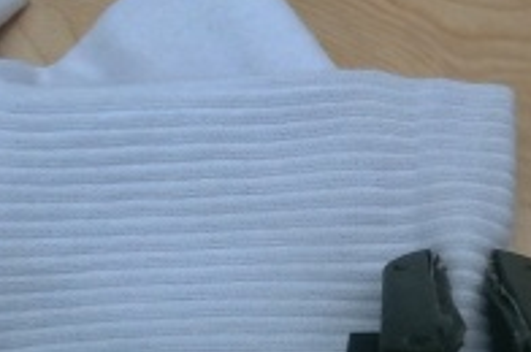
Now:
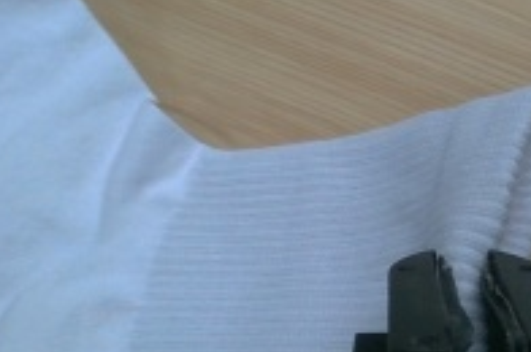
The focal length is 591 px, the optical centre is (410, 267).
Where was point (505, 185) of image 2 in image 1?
moved
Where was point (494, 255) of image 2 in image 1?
on the gripper
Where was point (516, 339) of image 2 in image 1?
on the gripper
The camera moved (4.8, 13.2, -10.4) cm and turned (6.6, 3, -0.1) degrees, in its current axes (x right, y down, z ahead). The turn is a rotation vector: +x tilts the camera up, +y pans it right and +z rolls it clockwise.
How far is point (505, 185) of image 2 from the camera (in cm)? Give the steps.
Match in image 1: it moved, so can't triangulate
Depth ≈ 10.7 cm
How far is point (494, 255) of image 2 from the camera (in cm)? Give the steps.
Match in image 1: it moves with the camera, so can't triangulate
Depth ≈ 9.8 cm
